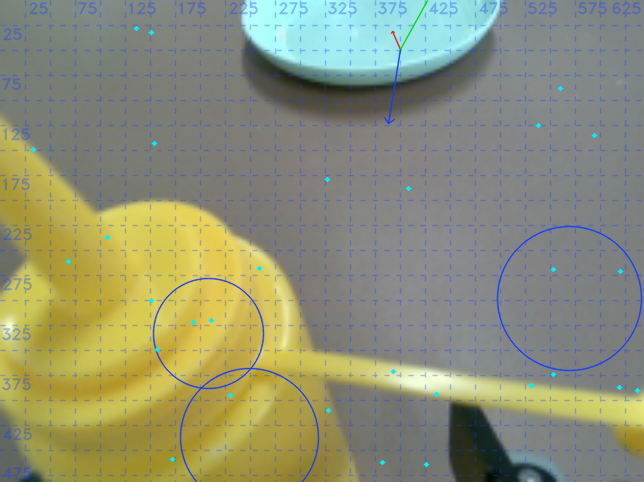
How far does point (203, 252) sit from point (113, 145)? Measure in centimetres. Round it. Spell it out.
Thirty centimetres
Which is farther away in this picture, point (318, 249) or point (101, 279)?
Point (318, 249)
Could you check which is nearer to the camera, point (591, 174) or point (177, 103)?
Point (591, 174)
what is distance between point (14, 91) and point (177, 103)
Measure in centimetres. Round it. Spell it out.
Fifteen centimetres
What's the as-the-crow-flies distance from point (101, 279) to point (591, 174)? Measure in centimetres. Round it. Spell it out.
Twenty-seven centimetres
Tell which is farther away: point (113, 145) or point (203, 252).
Point (113, 145)
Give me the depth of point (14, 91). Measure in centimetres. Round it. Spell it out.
Thirty-nine centimetres
